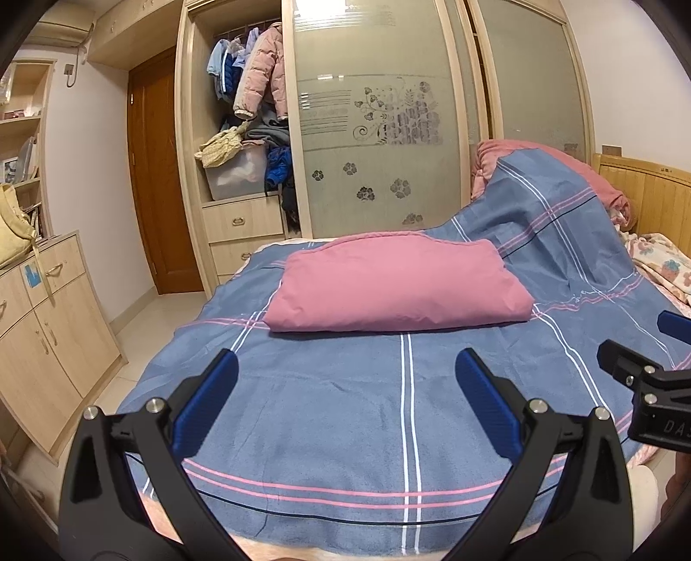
The real-world distance between the pink folded cloth seen at (x=399, y=285) and the spot at (x=311, y=456) is approximately 32.6 cm.
The sheet seen at (x=346, y=415) lies at roughly 31.0 cm from the camera.
The estimated depth of the pink folded cloth seen at (x=399, y=285) from the camera is 47.8 cm.
Comparing the spot at (x=376, y=150) and the spot at (x=311, y=456), the smaller distance from the camera belongs to the spot at (x=311, y=456).
Measured from the camera, the wardrobe seen at (x=380, y=108) is 101.1 cm away.
The spot at (x=274, y=285) sits 68.5 cm from the camera.
